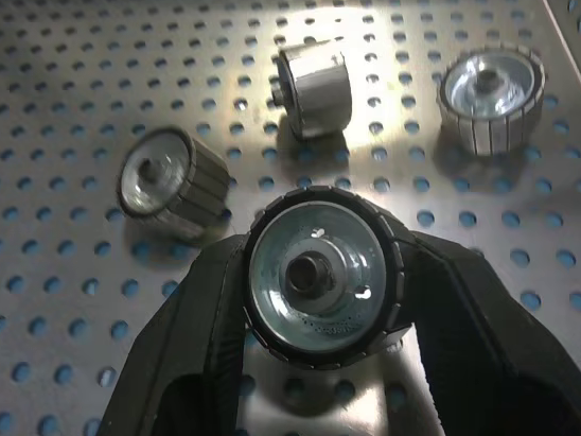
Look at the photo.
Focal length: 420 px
depth check: the surface at <282, 230> vs the surface at <434, 167>, which is farther
Return JSON.

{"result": "surface at <434, 167>"}

Find the difference in distance from the camera, the surface at <39, 278> versus the surface at <422, 314>. Use m. Return JSON.

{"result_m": 0.067}

Work out how far the surface at <312, 4> is from the surface at <422, 314>. Use m. Return JSON.

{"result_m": 0.202}

What distance separates the surface at <454, 233> from the camera? Use m. Return JSON.

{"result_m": 0.150}

